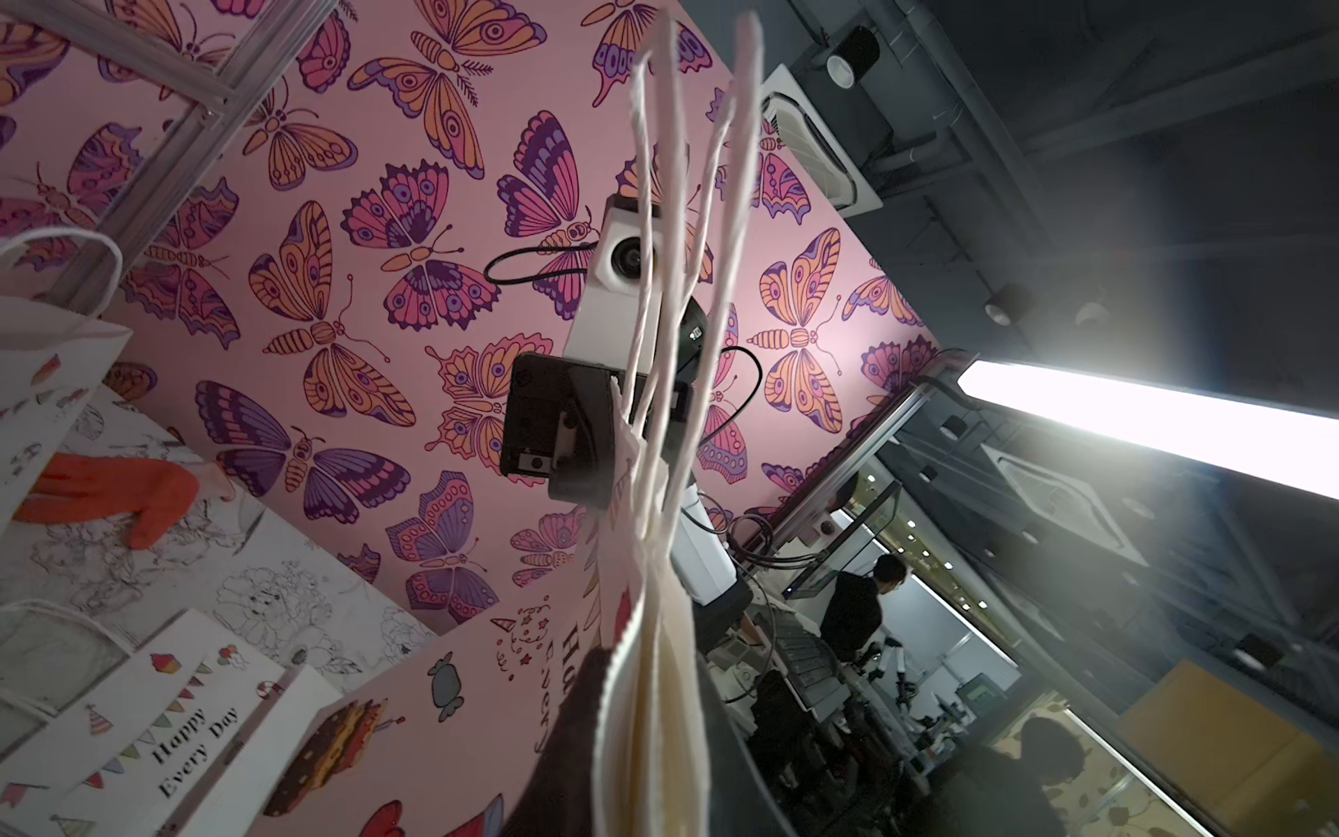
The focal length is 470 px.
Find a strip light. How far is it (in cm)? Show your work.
Position in the image: (1188, 428)
Edges: (1146, 446), (1162, 388)
Size in pixels = sqrt((1162 - 1146)^2 + (446 - 388)^2) = 60 px
True size: about 6.3 cm
Depth = focal length * true size / size in pixels = 470 * 6.3 / 60 = 49.4 cm
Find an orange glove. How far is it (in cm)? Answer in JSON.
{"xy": [91, 489], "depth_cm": 52.4}
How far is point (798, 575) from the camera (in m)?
0.71
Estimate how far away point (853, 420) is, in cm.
81.5
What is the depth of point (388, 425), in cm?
73.2
